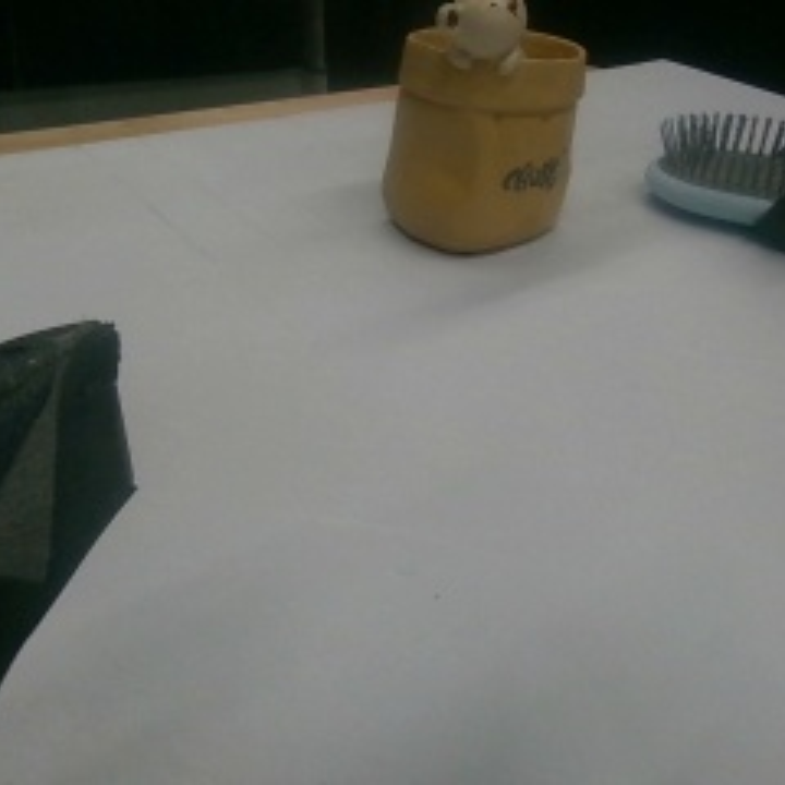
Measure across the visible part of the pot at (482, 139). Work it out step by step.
Actual span ≈ 7.4 cm
Edge pixels: (396, 113), (571, 140)
Span in the image = √((571 - 396)² + (140 - 113)²) = 177 px
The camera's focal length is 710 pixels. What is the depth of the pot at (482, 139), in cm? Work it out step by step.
Distance from the camera = focal length · actual span / span in the image = 710 · 7.4 / 177 = 29.7 cm
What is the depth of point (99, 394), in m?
0.084
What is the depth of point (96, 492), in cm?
8.5
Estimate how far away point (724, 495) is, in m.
0.198
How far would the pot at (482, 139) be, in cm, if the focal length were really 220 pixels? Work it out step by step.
Distance from the camera = focal length · actual span / span in the image = 220 · 7.4 / 177 = 9.2 cm
